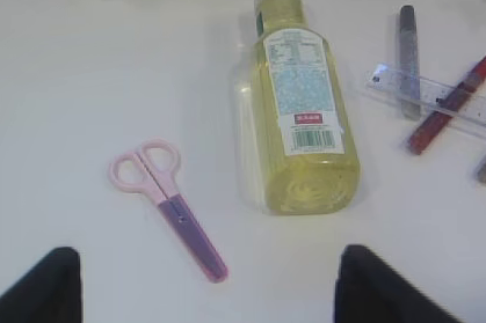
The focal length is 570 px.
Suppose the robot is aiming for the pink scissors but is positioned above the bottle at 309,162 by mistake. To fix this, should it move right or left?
left

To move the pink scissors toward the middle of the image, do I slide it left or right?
right

